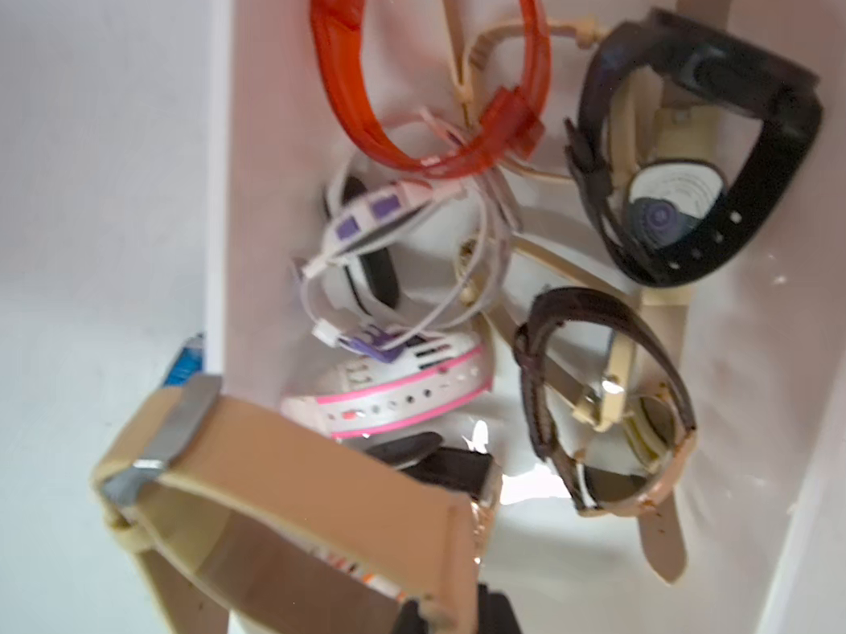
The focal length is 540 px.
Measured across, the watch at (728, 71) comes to 63 millimetres.
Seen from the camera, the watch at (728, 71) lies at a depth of 131 millimetres.
